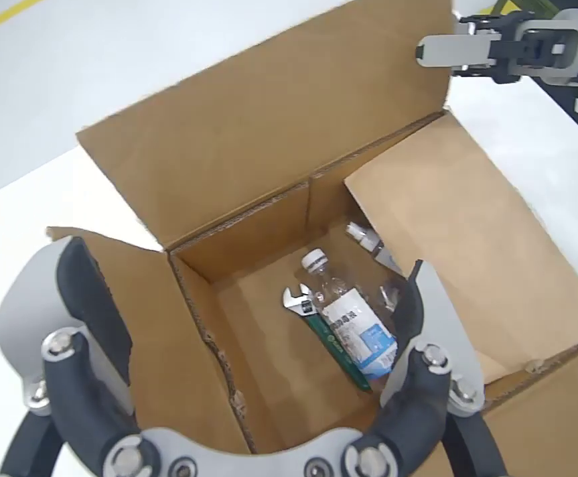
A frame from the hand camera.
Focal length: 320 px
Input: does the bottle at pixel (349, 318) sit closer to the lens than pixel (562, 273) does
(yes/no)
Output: No
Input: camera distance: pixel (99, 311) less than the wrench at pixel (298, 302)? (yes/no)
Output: Yes
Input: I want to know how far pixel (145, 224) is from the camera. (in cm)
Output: That's 27.0 cm.
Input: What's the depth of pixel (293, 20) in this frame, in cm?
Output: Around 146.6 cm.
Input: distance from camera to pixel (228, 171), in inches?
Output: Estimated at 10.8 in.
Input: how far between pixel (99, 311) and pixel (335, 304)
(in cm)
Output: Looks like 30.2 cm.
